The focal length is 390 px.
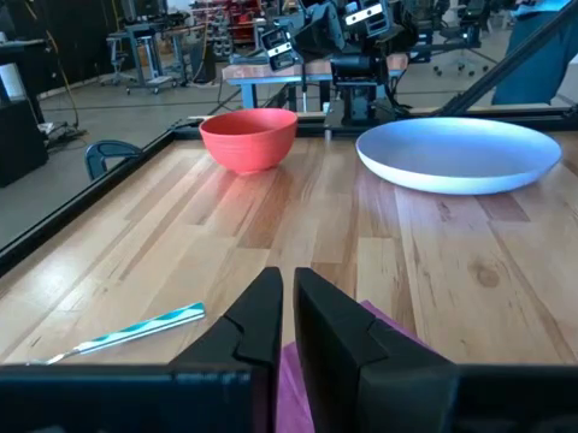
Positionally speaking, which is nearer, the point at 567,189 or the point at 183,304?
the point at 183,304

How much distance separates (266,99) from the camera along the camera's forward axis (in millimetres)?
2042

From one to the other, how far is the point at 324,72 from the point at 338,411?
165.6 centimetres

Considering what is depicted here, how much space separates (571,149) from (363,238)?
393mm

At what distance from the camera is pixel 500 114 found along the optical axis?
0.722 m

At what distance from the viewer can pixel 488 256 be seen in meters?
0.379

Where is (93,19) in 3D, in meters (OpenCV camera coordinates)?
(-2.203, -2.219, 4.210)

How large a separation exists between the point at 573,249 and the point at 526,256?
0.150 feet

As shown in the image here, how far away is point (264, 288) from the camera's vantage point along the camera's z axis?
3.53 inches

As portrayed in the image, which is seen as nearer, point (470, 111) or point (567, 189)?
point (567, 189)

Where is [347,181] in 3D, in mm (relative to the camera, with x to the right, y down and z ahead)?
(80, -49, 551)

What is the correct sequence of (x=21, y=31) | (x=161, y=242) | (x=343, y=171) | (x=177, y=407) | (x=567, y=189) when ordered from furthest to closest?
1. (x=21, y=31)
2. (x=343, y=171)
3. (x=567, y=189)
4. (x=161, y=242)
5. (x=177, y=407)

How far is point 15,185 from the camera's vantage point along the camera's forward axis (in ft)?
8.826

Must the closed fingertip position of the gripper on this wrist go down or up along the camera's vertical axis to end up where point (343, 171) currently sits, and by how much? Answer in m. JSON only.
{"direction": "up", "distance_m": 0.086}

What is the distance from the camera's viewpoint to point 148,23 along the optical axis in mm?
4155

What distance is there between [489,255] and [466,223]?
0.060m

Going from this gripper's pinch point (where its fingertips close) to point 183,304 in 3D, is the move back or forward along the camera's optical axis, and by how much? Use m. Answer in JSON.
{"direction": "forward", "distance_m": 0.232}

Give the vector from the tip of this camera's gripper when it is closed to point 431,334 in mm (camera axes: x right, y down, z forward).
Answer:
(104, 68, 188)

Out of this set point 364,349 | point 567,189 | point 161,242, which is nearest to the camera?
point 364,349

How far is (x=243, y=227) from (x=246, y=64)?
53.56 inches

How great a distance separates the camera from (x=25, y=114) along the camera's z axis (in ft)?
9.551

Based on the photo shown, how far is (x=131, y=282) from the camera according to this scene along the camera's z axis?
37.4 cm

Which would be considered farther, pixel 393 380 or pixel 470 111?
pixel 470 111

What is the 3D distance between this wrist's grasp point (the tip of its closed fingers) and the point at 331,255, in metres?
0.290

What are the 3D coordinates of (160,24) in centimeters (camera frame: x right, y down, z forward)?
(-141.5, -211.7, 418.9)

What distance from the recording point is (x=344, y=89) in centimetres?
69.0

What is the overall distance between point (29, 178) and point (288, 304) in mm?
3163
